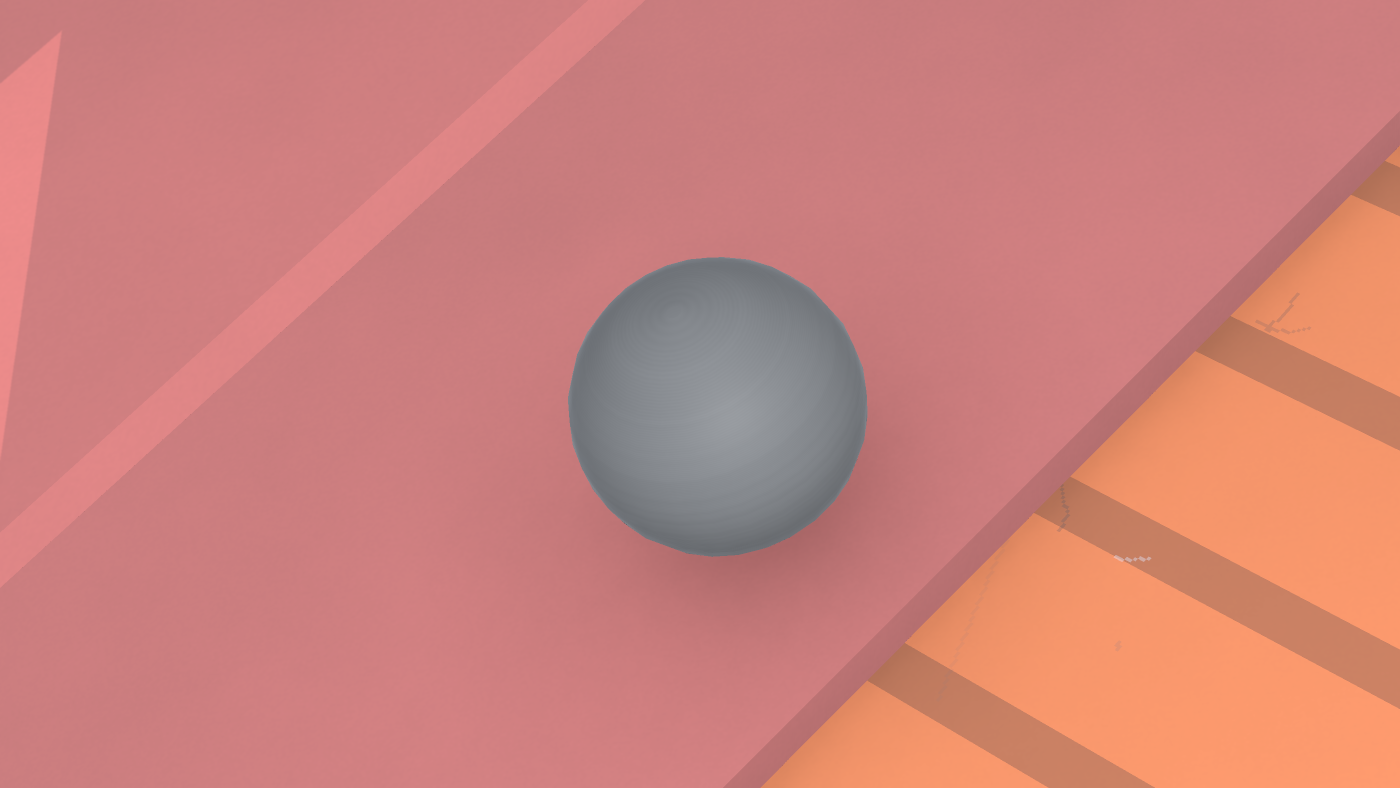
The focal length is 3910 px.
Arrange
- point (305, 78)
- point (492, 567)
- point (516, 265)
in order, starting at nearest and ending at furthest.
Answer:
1. point (305, 78)
2. point (492, 567)
3. point (516, 265)

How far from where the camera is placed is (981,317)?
0.599 metres

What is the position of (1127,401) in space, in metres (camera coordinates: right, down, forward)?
(0.064, 0.001, 0.584)

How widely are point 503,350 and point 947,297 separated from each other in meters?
0.073

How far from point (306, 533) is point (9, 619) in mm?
50

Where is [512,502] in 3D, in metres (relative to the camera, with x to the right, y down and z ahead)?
(-0.029, 0.017, 0.604)

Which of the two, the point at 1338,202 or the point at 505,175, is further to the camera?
the point at 505,175

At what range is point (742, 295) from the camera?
0.559 m

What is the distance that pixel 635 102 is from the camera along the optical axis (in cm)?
65.1

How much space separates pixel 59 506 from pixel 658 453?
0.417 feet

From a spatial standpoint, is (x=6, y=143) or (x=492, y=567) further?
(x=492, y=567)

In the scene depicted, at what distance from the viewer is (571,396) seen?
22.41 inches

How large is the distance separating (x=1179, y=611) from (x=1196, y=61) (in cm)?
10.2

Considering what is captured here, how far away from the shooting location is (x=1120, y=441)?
0.584 metres

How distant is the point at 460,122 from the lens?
1.519ft

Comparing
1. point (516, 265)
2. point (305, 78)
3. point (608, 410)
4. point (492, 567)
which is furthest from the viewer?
point (516, 265)

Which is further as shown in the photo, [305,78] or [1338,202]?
[1338,202]

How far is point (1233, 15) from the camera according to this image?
2.044ft

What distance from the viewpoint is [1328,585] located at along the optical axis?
1.826ft

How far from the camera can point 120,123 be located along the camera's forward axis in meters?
0.480

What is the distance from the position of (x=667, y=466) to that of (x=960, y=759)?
5.9cm

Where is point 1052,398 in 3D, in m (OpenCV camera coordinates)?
(0.053, 0.001, 0.585)

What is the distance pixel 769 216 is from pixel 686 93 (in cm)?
3.4
